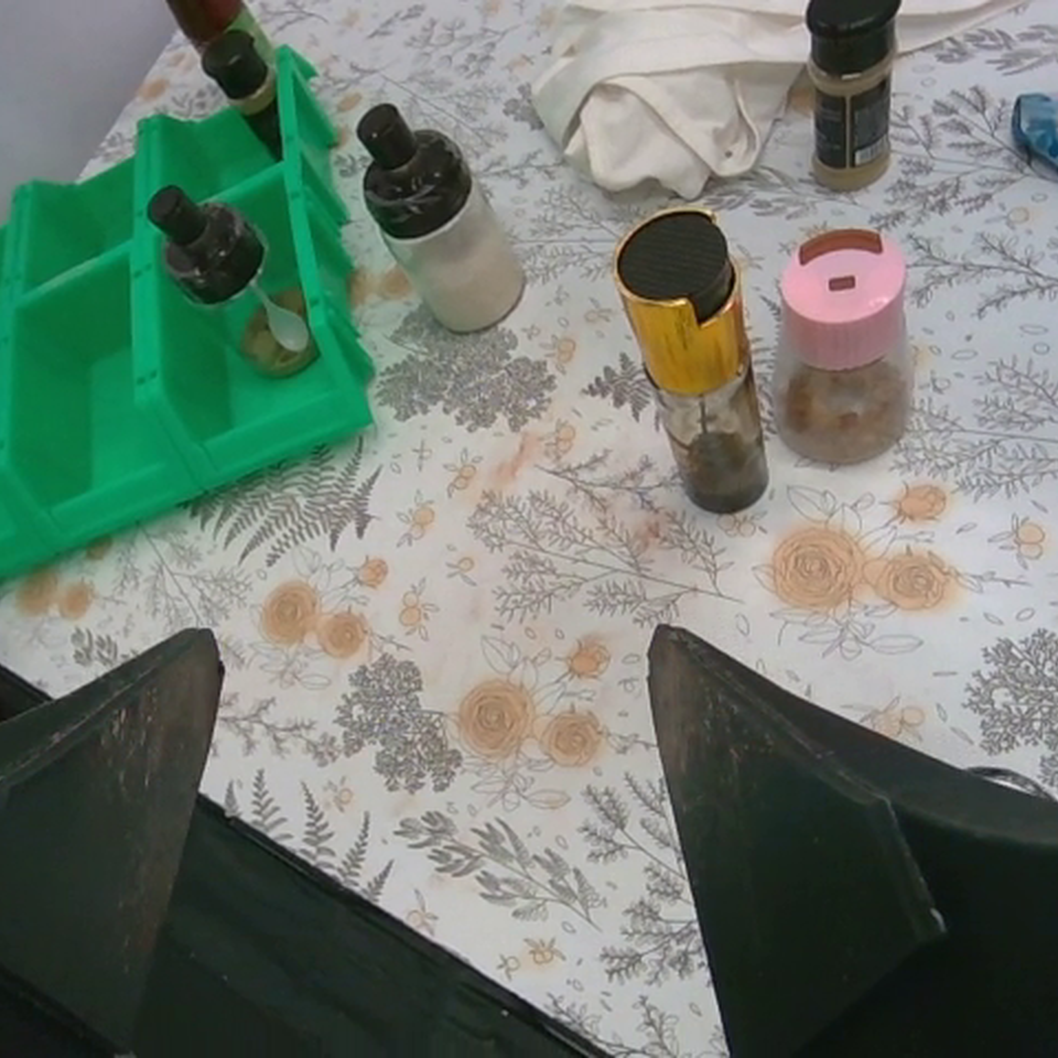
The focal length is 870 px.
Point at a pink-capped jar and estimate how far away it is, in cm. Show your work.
Pixel: (843, 384)
Endpoints: (779, 347), (909, 347)
Apparent size = 909 - 779 = 130 px
Physical size ≈ 5.2 cm
Depth = focal length * physical size / apparent size = 870 * 5.2 / 130 = 34.8 cm
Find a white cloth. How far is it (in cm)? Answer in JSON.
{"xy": [662, 89], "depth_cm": 49.3}
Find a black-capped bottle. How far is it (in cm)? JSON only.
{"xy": [430, 210], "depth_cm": 46.0}
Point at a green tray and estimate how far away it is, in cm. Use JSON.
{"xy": [65, 397], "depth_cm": 63.2}
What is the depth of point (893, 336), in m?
0.350
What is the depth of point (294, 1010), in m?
0.420
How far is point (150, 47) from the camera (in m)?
0.878
